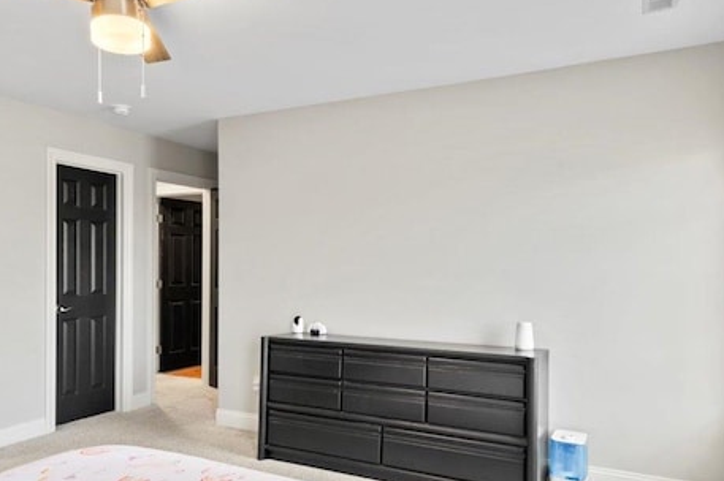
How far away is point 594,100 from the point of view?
10.7ft

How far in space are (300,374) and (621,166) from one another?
2322 millimetres

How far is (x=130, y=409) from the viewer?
4789 mm

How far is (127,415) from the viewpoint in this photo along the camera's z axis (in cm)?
464

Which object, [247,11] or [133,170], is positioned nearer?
[247,11]

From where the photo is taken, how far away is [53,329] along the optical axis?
4.21 m

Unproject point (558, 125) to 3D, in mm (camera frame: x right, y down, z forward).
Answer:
(1170, -681, 3334)

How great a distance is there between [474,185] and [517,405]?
1.38 m

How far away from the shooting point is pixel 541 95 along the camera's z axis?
3384mm

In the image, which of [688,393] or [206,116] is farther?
[206,116]

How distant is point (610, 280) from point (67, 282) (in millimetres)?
4000

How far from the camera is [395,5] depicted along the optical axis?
2.58m

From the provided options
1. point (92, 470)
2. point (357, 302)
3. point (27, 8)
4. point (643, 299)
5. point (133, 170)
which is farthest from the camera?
point (133, 170)

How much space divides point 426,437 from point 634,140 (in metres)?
2.06

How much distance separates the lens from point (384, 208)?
382 cm

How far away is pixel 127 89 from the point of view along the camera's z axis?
378 centimetres

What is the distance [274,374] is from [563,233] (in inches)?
80.4

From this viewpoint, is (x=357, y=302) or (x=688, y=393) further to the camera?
(x=357, y=302)

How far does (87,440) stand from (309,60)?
3.11 m

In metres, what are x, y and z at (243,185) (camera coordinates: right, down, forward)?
(-0.94, -0.43, 4.36)

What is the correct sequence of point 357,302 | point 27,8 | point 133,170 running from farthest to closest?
point 133,170
point 357,302
point 27,8

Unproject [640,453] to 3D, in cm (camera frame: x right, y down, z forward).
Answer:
(155, 119, 304)

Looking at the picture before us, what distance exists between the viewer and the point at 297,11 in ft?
8.64
